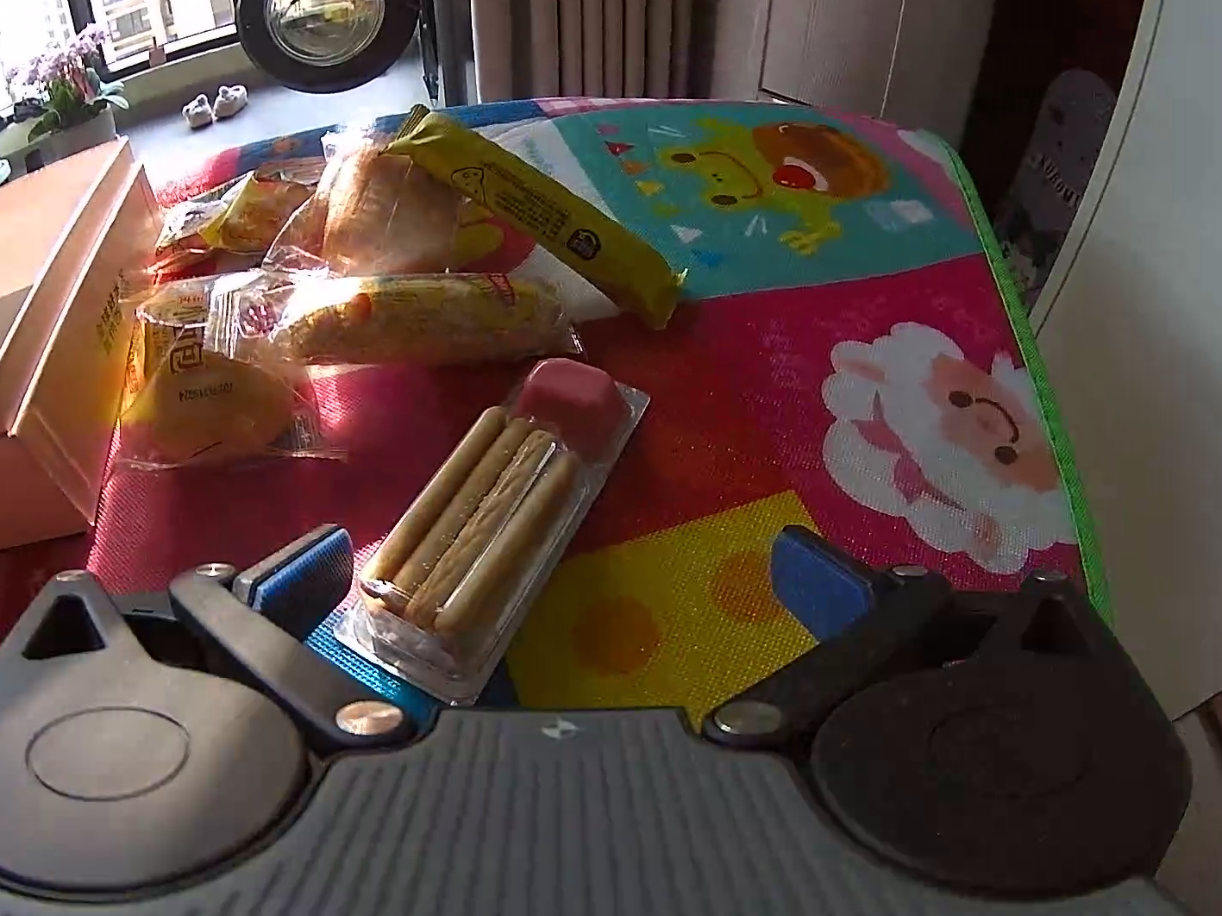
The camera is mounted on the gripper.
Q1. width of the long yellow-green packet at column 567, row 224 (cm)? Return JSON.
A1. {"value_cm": 2.4}

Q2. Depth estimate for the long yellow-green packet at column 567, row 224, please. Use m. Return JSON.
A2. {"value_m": 0.246}

